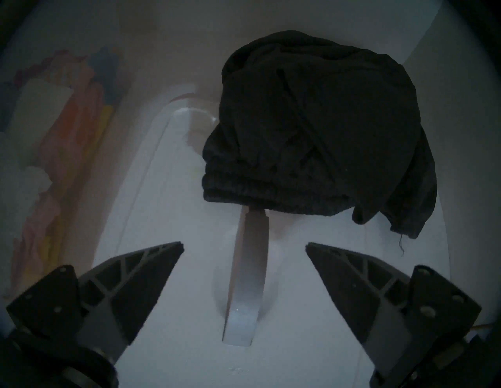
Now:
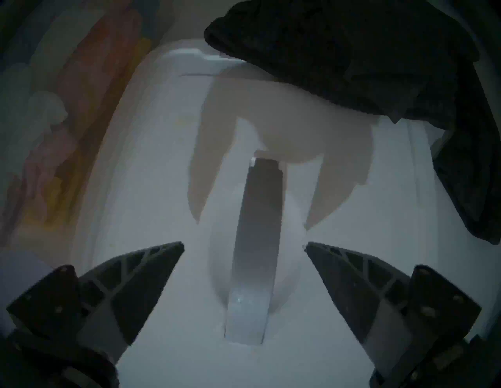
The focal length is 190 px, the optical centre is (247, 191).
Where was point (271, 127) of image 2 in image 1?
hidden
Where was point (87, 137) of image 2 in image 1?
[67, 199]
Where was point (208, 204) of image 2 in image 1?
hidden
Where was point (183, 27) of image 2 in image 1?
[139, 91]
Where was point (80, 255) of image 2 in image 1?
hidden
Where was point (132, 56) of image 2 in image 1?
[98, 124]
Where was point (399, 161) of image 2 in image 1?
hidden
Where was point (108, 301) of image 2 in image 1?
on the gripper
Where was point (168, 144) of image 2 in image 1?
[138, 201]
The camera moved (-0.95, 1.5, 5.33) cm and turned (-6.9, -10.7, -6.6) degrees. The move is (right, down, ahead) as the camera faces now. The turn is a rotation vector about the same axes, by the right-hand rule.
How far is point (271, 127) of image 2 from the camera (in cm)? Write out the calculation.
Same point in image 1: hidden, so can't triangulate
Depth by eye ~ 16.0 cm
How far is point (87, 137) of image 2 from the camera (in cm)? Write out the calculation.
Same point in image 1: (67, 199)
Lens distortion: too large to triangulate
Depth by eye ~ 15.6 cm
